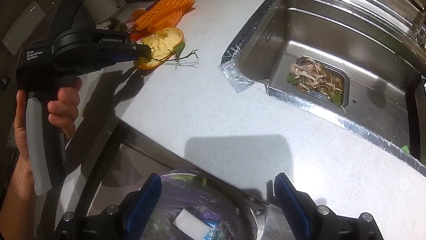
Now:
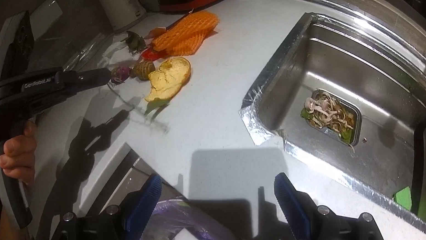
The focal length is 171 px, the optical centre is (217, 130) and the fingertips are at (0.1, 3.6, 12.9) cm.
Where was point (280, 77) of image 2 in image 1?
[258, 39]
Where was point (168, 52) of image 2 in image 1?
[149, 30]
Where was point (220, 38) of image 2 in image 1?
[198, 12]
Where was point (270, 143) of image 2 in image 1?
[252, 89]
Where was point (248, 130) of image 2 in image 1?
[229, 80]
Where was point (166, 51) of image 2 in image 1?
[148, 29]
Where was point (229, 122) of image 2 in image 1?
[210, 77]
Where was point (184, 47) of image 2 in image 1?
[163, 23]
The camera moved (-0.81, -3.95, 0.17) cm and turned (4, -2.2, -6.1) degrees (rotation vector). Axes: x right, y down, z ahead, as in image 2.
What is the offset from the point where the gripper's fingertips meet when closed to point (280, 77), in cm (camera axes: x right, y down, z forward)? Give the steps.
In image 1: (258, 39)
Lens distortion: too large to triangulate
Depth by eye ≈ 24.4 cm
Right of the camera ≈ 9.8 cm
Down from the camera ≈ -8.3 cm
Offset = (right, down, depth) - fingertips = (9.8, -8.3, 24.4) - (0.1, 3.6, 12.9) = (9.7, -11.9, 11.5) cm
Between the fingers? no
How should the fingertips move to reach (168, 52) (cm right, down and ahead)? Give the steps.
In image 1: (149, 30)
Lens distortion: too large to triangulate
Depth by eye ≈ 28.0 cm
Right of the camera ≈ -9.0 cm
Down from the camera ≈ -14.4 cm
Offset = (right, down, depth) - fingertips = (-9.0, -14.4, 28.0) - (0.1, 3.6, 12.9) = (-9.1, -18.0, 15.1) cm
Between the fingers? no
